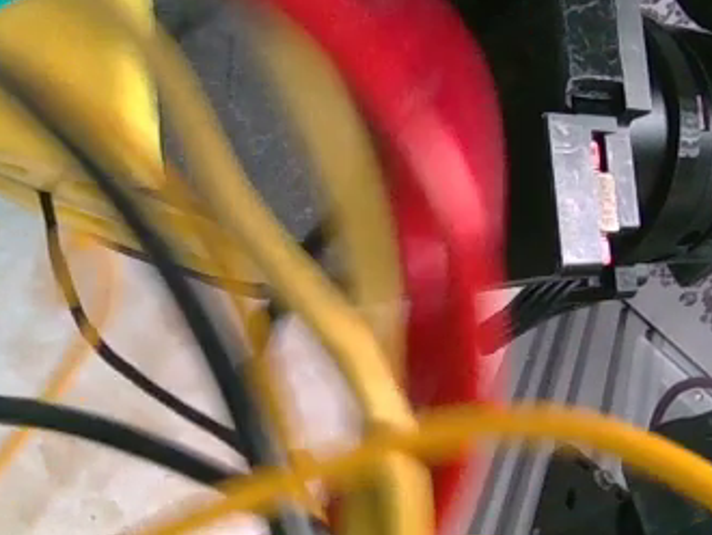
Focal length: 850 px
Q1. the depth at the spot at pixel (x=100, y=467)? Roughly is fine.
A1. 365 mm

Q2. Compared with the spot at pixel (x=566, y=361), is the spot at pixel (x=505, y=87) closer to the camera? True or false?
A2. True

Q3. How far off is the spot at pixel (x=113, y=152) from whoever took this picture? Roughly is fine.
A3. 117 mm

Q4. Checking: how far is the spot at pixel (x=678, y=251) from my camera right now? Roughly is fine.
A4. 183 mm

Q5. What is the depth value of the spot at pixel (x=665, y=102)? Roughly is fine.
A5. 165 mm

